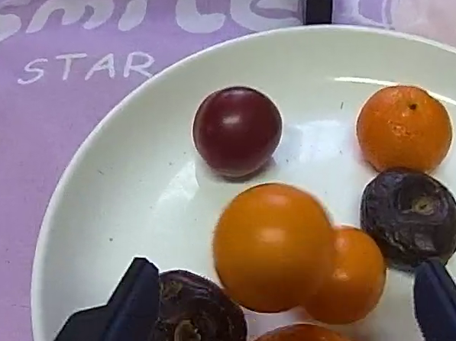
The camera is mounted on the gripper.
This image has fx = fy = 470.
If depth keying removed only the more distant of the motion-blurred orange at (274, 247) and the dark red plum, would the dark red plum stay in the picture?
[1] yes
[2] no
[2]
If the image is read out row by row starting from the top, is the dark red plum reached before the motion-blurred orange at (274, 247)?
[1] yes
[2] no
[1]
